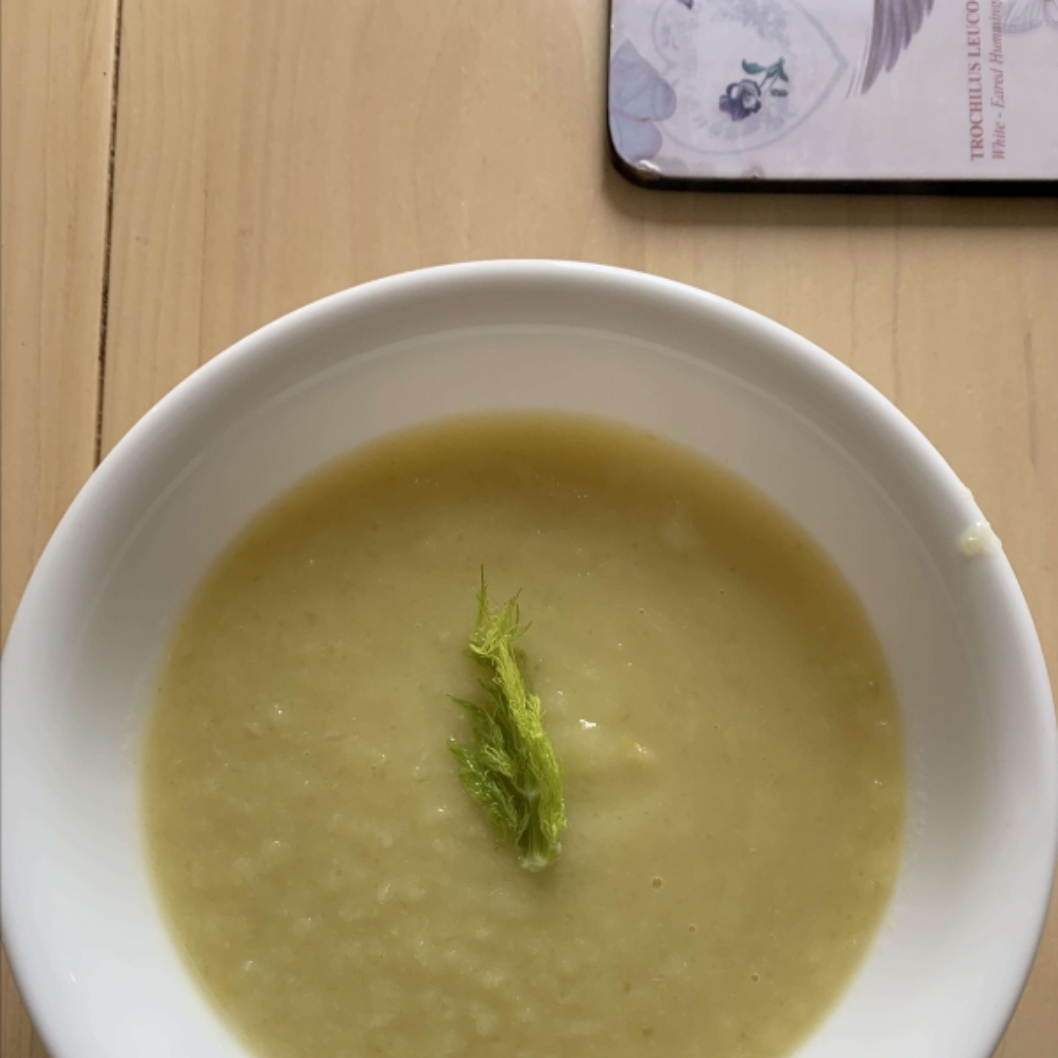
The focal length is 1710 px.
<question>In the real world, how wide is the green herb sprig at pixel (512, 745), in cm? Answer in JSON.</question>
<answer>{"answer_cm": 1.5}</answer>
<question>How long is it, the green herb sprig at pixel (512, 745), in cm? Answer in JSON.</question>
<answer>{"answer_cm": 4.8}</answer>
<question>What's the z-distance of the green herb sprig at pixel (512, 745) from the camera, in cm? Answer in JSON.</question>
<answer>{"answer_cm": 27.3}</answer>
